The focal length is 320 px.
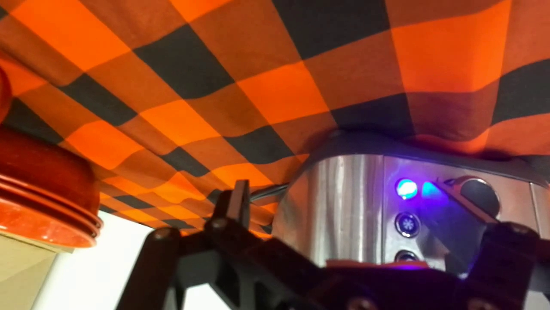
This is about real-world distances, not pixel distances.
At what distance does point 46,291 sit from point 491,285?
90.1 centimetres

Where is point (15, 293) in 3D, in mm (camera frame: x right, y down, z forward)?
(-558, 297, 681)

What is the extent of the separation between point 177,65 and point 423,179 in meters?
0.14

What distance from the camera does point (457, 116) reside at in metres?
0.16

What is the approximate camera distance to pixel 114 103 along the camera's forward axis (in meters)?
0.20

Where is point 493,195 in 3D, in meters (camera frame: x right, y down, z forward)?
(0.111, 0.020, 0.159)

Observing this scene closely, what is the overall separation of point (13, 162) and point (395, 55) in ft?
0.81

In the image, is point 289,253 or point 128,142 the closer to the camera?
point 289,253

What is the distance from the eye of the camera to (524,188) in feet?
0.55

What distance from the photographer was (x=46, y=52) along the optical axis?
172 millimetres

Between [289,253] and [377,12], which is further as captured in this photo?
[377,12]

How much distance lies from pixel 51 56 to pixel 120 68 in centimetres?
3.8

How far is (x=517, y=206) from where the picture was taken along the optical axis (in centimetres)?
16.5

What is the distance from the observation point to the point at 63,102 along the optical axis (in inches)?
8.19

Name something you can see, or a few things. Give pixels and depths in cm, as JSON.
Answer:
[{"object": "button glowing blue-white", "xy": [407, 189], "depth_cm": 16.1}, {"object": "snowflake button", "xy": [407, 224], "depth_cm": 15.6}, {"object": "round knob", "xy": [479, 195], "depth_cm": 15.7}]

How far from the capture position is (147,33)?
15.1cm

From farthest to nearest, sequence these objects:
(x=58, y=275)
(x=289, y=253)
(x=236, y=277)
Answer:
1. (x=58, y=275)
2. (x=236, y=277)
3. (x=289, y=253)

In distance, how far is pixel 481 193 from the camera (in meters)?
0.16
